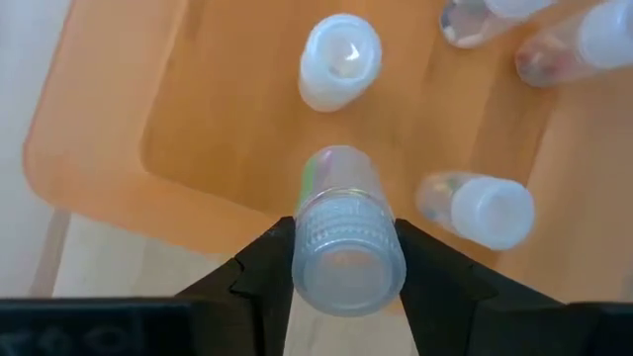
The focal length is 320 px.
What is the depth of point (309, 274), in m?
0.086
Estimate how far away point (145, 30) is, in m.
0.180
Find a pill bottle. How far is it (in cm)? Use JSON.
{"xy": [344, 232], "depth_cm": 8.4}
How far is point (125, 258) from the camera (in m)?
0.190
